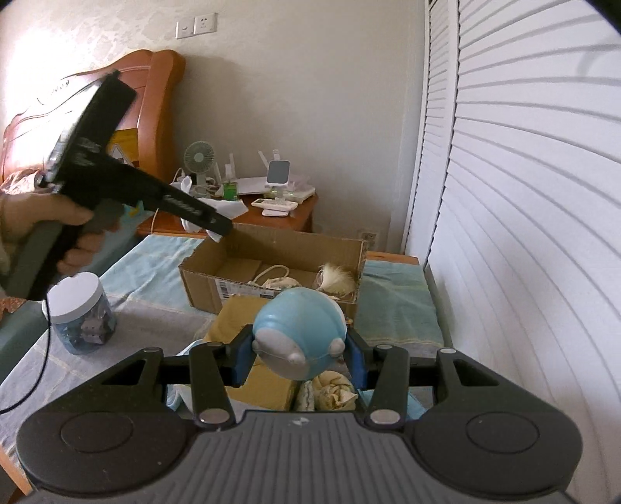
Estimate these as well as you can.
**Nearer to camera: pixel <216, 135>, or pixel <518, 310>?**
pixel <518, 310>

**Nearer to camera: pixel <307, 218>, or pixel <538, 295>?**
pixel <538, 295>

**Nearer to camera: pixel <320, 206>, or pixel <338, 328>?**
pixel <338, 328>

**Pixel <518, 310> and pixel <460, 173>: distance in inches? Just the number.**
10.0

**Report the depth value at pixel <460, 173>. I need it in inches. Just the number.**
14.6

